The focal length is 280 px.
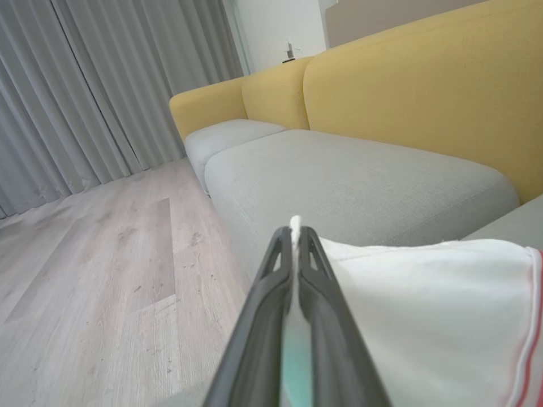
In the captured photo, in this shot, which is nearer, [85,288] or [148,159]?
[85,288]

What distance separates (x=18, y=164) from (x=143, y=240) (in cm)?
231.7

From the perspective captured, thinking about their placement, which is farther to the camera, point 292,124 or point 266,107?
point 266,107

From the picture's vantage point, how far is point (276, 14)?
205.3cm

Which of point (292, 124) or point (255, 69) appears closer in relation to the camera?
point (292, 124)

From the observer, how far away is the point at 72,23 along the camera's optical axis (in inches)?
106.37

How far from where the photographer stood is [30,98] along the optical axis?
108.55 inches

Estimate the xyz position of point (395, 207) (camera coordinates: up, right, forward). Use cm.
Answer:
(-0.8, 23.3, 50.3)

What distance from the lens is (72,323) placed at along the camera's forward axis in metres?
1.03

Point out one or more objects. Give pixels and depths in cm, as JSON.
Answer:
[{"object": "wooden floor", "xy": [74, 293], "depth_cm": 121.7}]

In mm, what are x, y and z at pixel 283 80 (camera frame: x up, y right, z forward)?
(693, 67, 1584)

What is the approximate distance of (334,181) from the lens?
64.2 centimetres

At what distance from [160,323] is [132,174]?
106.71 inches

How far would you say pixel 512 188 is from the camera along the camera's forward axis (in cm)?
55.2

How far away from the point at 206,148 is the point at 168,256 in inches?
25.49

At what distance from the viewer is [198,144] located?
1.80m

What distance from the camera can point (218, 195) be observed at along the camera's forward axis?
3.371 ft

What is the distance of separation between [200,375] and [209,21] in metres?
3.44
